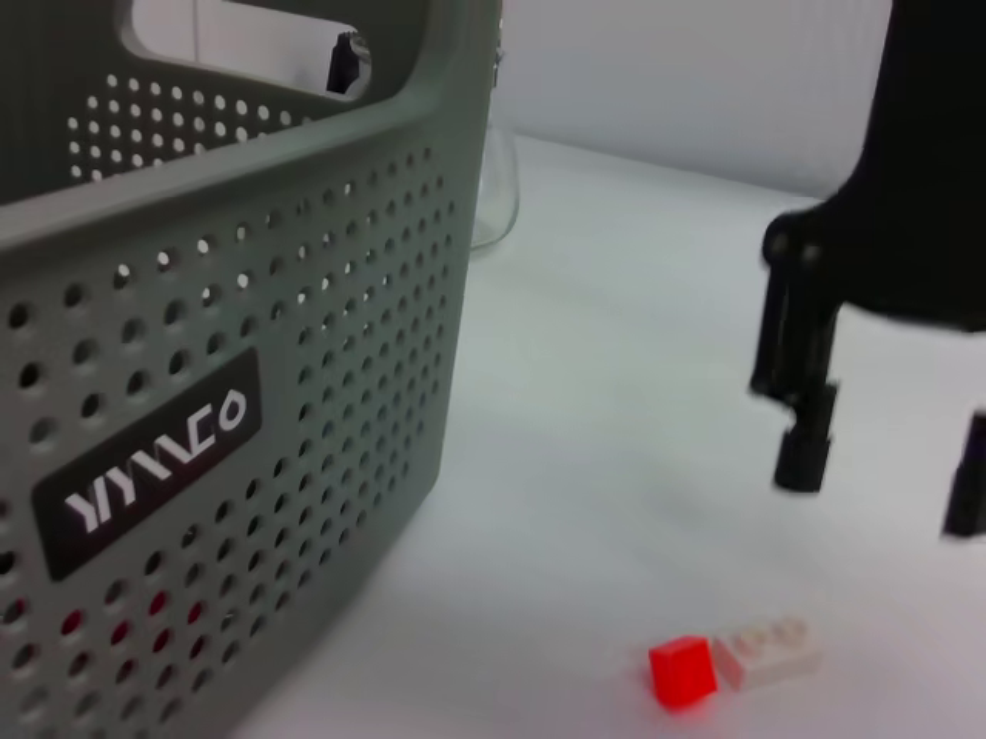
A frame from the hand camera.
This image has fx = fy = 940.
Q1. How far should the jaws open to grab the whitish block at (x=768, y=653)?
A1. 0.7 inches

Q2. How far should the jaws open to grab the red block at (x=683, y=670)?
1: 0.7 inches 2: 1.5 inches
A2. 1

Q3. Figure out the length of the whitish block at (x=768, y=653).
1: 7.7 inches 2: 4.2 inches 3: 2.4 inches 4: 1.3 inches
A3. 4

